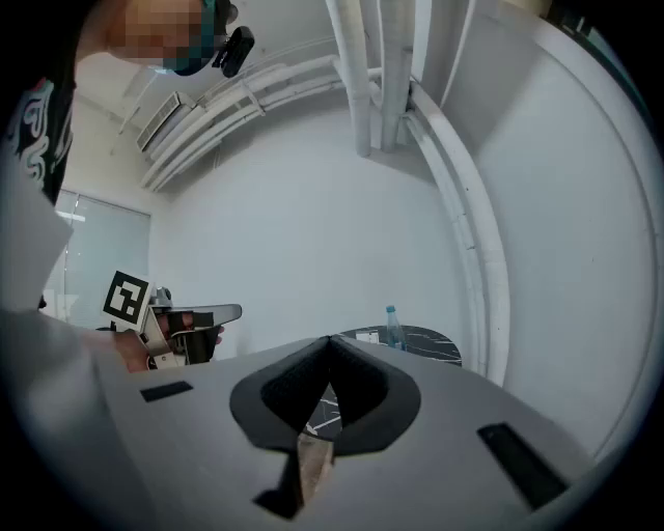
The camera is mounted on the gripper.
Q1. Tell me the distance from the camera to the surface at (293,145). In cm, please.
A1. About 120.3 centimeters from the camera.

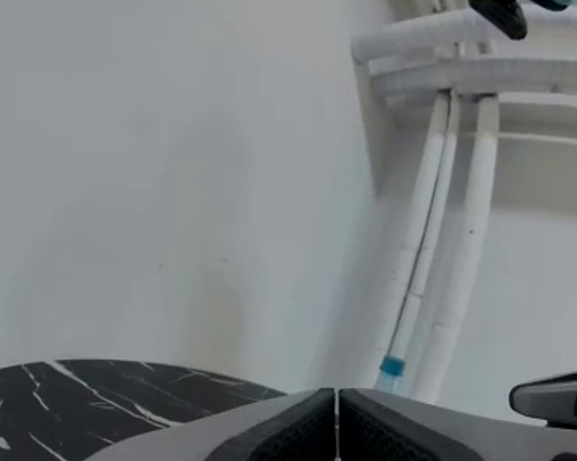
Q2. Tell me the distance from the camera to the surface at (444,89). In cm, please.
A2. About 83.3 centimeters from the camera.

